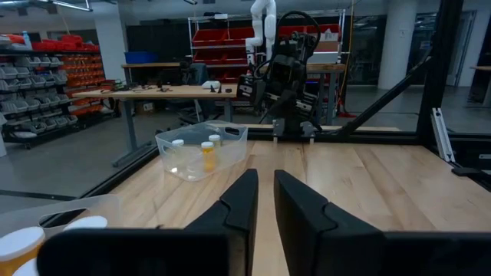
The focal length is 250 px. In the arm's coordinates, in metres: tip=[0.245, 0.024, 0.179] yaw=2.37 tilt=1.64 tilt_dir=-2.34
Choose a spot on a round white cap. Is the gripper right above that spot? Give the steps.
Round white cap: at (19, 241)
Spot straight below the gripper: below the image
Offset right in the image ≈ -0.247 m
Offset up in the image ≈ 0.114 m
Image right, in the arm's axes = (cos(yaw), sin(yaw)) = (cos(2.37), sin(2.37)) = (-0.717, 0.697)
Image up, in the arm's axes = (-sin(yaw), cos(yaw)) = (-0.697, -0.717)
Move = offset right × image right + offset up × image up = -0.247 × (-0.717, 0.697) + 0.114 × (-0.697, -0.717) = (0.098, -0.254) m
New position = tip + move = (0.245, 0.024) + (0.098, -0.254) = (0.343, -0.230) m
Length of the move = √(0.098² + (-0.254)²) = 0.272 m
Lined up (within 0.02 m)? 0.272 ≥ 0.02, so no
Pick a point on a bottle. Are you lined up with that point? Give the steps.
Bottle: at (207, 145)
Spot straight below the gripper: below the image
Offset right in the image ≈ -0.102 m
Offset up in the image ≈ 0.424 m
Image right, in the arm's axes = (cos(yaw), sin(yaw)) = (cos(2.37), sin(2.37)) = (-0.717, 0.697)
Image up, in the arm's axes = (-sin(yaw), cos(yaw)) = (-0.697, -0.717)
Move = offset right × image right + offset up × image up = -0.102 × (-0.717, 0.697) + 0.424 × (-0.697, -0.717) = (-0.222, -0.375) m
New position = tip + move = (0.245, 0.024) + (-0.222, -0.375) = (0.023, -0.351) m
Length of the move = √((-0.222)² + (-0.375)²) = 0.436 m
Lined up (within 0.02 m)? 0.436 ≥ 0.02, so no
